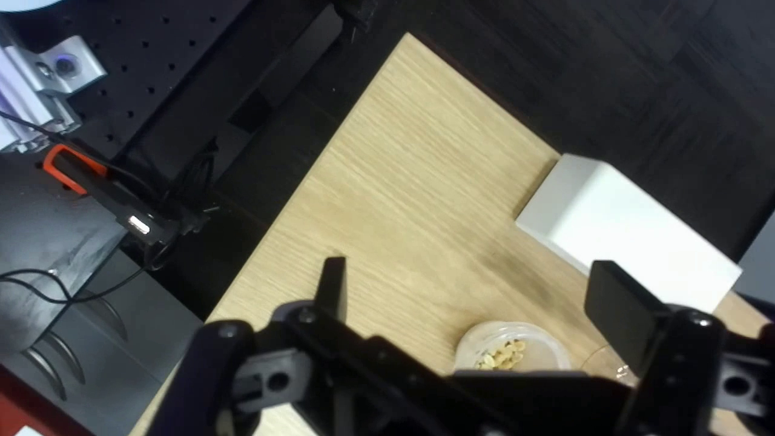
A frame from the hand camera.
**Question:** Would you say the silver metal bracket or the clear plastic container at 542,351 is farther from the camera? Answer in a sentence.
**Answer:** Depth comparison of the silver metal bracket and the clear plastic container at 542,351: the farther is the clear plastic container.

